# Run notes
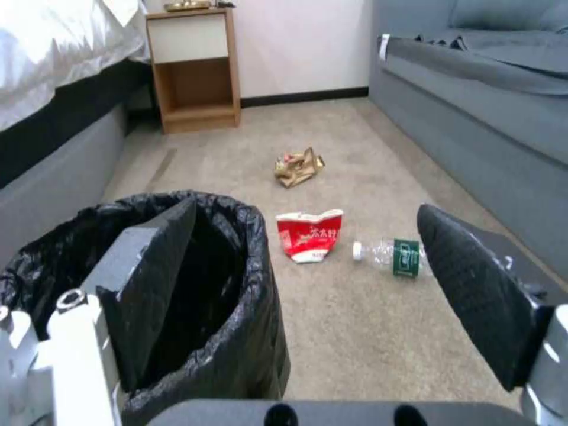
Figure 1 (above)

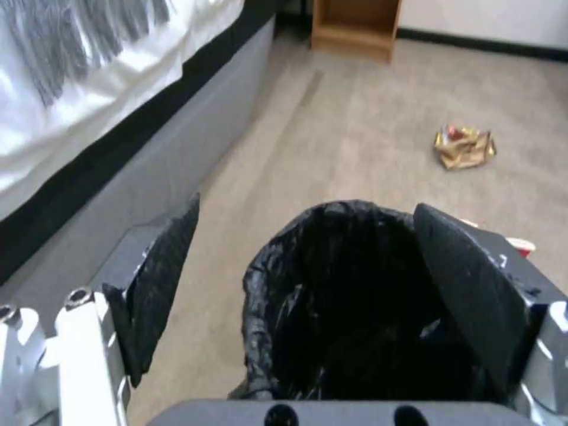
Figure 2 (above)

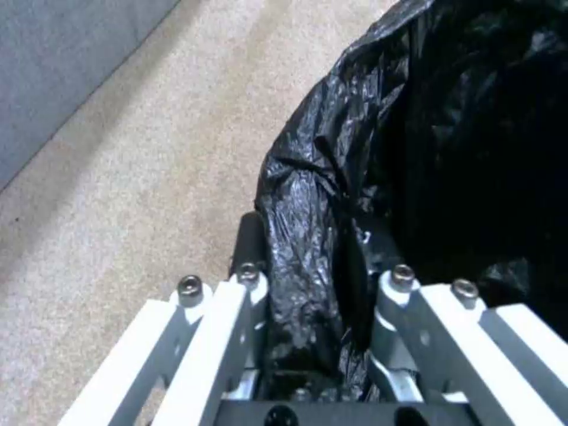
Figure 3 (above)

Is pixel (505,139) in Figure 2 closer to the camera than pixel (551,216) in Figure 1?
no
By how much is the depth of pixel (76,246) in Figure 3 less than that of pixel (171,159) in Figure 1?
93.8 centimetres
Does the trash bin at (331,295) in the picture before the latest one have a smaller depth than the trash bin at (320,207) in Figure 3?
no
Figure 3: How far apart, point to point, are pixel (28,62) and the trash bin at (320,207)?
43.4 centimetres
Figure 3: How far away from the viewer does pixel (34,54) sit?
36.2 centimetres
